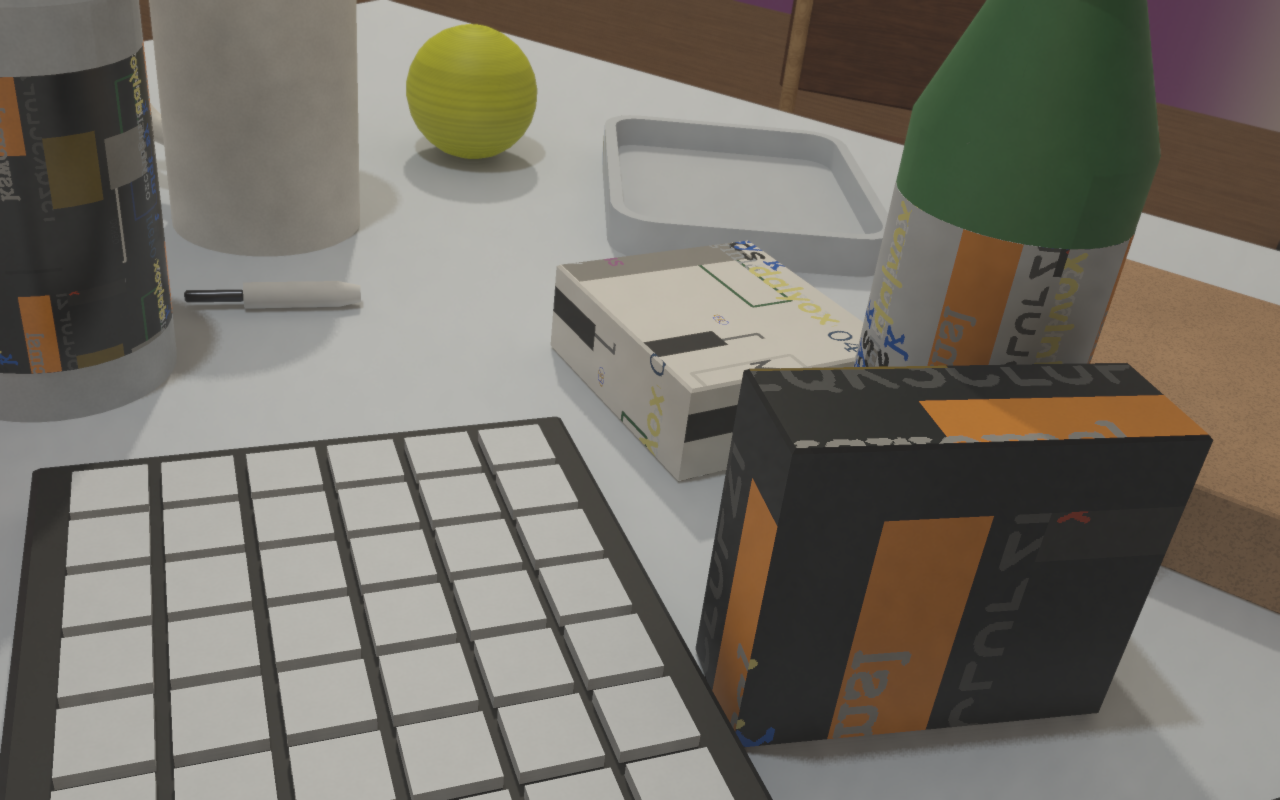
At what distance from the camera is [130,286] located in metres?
0.313

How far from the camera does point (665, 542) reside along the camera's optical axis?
0.979 feet

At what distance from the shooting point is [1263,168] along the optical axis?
3792 millimetres

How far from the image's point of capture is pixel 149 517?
26.1 centimetres

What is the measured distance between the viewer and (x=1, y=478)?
0.292 metres

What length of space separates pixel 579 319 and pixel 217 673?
0.168 meters

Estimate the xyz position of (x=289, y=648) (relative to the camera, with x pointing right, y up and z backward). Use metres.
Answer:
(-0.068, -0.048, -0.229)

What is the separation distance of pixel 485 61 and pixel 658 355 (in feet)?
0.723

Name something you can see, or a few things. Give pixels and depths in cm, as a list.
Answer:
- box [691,340]: 33.1 cm
- ball [471,91]: 48.6 cm

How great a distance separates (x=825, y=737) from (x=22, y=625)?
0.163m

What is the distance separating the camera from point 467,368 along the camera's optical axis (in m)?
0.363

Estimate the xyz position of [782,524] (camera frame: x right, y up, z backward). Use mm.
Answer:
(26, -22, -211)

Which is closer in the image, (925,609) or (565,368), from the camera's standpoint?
(925,609)

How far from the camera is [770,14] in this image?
4986 millimetres

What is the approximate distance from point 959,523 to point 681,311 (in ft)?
0.469

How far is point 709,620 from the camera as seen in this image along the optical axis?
25.3 centimetres

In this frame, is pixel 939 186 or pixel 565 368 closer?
pixel 939 186

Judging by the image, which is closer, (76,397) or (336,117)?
(76,397)
